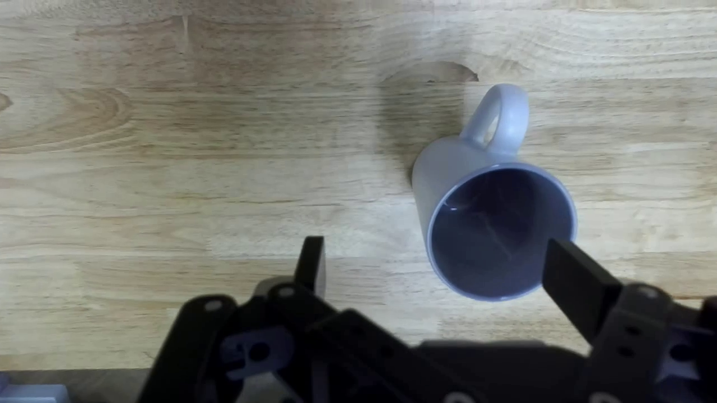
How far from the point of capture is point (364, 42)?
0.315 m

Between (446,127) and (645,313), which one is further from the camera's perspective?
(446,127)

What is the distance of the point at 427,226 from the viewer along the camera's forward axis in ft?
0.752

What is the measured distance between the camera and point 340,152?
344 millimetres

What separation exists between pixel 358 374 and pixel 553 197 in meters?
0.192

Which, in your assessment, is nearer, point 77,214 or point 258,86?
point 258,86

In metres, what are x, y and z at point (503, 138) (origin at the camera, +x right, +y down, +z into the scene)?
(0.081, -0.037, 0.234)

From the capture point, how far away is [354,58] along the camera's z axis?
319 mm

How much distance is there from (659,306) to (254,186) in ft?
0.988

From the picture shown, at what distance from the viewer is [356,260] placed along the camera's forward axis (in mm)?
379

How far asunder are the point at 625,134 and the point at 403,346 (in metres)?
0.340

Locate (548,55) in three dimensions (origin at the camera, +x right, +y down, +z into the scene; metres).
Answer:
(0.146, -0.115, 0.319)

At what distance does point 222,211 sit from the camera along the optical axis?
362 millimetres

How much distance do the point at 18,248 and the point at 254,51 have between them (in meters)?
0.283

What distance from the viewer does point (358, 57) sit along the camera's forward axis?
1.046 feet

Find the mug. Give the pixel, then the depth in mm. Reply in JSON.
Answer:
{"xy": [499, 234], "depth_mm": 301}

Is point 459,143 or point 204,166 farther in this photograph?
point 204,166

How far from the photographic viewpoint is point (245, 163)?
347 millimetres
